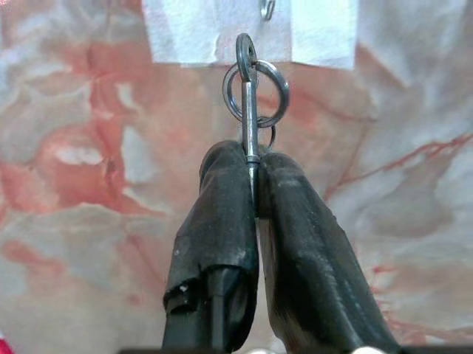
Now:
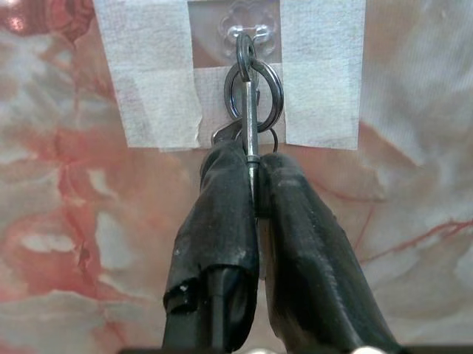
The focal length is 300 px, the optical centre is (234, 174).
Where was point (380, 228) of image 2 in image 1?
[372, 146]
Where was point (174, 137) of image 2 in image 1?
[194, 53]
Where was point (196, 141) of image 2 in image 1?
[214, 56]
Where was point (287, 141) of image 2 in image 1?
[293, 59]
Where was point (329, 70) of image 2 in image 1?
out of view
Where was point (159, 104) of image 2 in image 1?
[182, 21]
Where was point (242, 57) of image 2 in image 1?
moved
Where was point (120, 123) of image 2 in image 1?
[147, 39]
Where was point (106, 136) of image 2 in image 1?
[133, 51]
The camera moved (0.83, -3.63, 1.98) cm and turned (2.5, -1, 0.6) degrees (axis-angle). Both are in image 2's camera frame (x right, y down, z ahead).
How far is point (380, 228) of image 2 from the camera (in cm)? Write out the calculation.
In image 1: (372, 146)
Lens distortion: small
With the camera's turn undone = (372, 146) rotated by (-2.5, 1, -0.6) degrees = (378, 158)
Parallax in y = 158 - 228 = -70 px
Pixels from centre = 158 - 174 = -16 px
Depth = (focal length * move down - pixels from centre * move ahead) / parallax = (300 * (-3.63) - (-16) * 1.98) / (-70) = (-1089 - (-31.68)) / (-70) = -1057.32 / (-70) = 15.1 cm
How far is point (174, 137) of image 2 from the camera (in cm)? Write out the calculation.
In image 1: (194, 53)
Lens distortion: small
With the camera's turn undone = (194, 53) rotated by (-2.5, 1, -0.6) degrees = (199, 69)
Parallax in y = 69 - 137 = -68 px
Pixels from centre = 69 - 174 = -105 px
Depth = (focal length * move down - pixels from centre * move ahead) / parallax = (300 * (-3.63) - (-105) * 1.98) / (-68) = (-1089 - (-207.9)) / (-68) = -881.1 / (-68) = 13.0 cm
